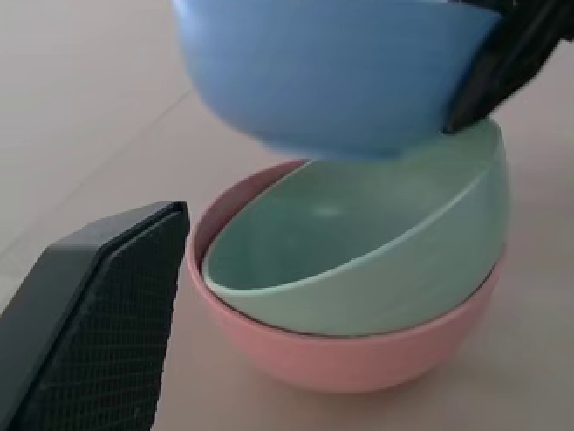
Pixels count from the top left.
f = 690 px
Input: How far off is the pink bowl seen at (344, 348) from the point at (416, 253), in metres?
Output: I'd say 0.042 m.
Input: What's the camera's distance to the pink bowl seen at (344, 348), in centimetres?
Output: The depth is 24.0 cm.
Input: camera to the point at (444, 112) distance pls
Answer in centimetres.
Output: Somewhere near 24.9 cm.
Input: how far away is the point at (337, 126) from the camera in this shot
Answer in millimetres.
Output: About 245 mm from the camera.
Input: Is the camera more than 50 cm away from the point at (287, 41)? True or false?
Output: false
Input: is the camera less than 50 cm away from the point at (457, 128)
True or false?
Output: true
